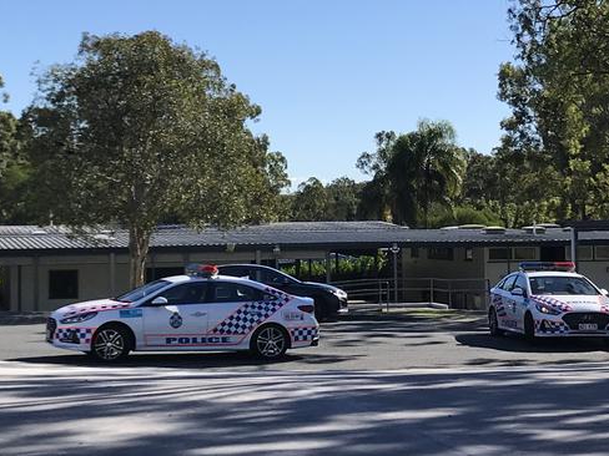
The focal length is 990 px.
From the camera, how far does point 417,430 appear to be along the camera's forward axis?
8.14 meters

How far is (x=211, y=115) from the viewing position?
85.2ft

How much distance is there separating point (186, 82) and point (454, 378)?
15.5 meters

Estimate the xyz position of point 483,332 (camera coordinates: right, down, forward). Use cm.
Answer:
(420, 244, 2308)

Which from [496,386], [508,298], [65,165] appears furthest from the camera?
[65,165]

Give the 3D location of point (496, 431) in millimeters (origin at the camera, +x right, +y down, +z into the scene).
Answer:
(1583, 1686, 8143)

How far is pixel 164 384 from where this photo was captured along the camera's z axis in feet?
37.5

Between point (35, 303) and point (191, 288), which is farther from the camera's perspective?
point (35, 303)

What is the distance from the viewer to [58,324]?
613 inches

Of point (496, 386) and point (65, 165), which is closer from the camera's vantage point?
point (496, 386)

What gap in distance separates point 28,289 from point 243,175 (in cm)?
1267

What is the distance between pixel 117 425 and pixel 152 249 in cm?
2479

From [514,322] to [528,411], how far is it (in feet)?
36.0

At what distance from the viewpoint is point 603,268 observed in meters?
37.7

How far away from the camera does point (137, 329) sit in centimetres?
1589

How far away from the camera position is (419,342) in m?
20.7

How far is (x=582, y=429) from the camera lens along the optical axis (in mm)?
8245

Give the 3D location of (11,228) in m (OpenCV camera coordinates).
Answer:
(-13.01, 0.03, 43.76)

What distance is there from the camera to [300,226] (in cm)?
4650

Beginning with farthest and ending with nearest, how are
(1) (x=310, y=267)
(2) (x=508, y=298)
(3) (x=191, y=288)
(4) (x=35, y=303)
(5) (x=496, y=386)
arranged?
(1) (x=310, y=267), (4) (x=35, y=303), (2) (x=508, y=298), (3) (x=191, y=288), (5) (x=496, y=386)

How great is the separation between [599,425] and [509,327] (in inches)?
474

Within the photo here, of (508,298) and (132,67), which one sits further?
(132,67)

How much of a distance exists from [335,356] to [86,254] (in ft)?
56.4
